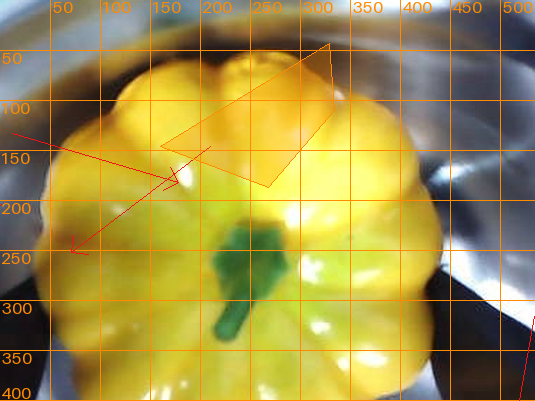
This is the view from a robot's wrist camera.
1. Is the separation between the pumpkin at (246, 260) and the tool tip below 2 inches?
Yep.
